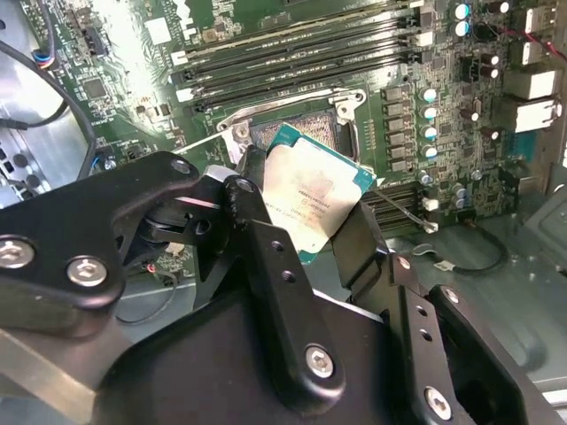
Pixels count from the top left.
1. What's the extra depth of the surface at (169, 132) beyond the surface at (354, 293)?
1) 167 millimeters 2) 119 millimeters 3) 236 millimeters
2) 119 millimeters
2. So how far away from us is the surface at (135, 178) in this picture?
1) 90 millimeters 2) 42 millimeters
1) 90 millimeters
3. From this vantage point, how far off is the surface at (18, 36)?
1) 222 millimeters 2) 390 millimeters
1) 222 millimeters
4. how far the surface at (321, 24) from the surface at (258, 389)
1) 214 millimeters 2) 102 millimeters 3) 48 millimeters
1) 214 millimeters
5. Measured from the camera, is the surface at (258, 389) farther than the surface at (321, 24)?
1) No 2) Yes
1) No
